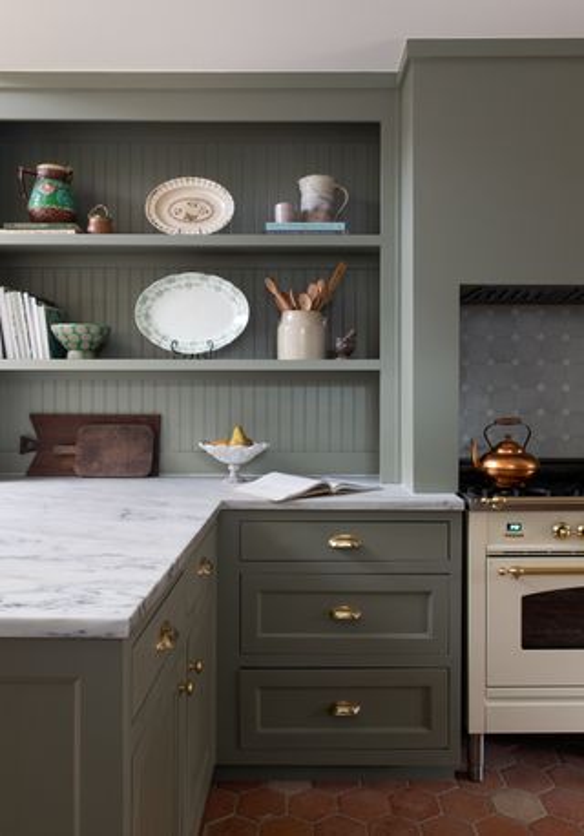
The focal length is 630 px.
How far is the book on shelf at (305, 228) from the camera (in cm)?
225.0
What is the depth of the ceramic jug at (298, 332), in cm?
229.1
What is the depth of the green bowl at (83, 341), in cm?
233.2
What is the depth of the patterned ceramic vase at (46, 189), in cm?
230.5
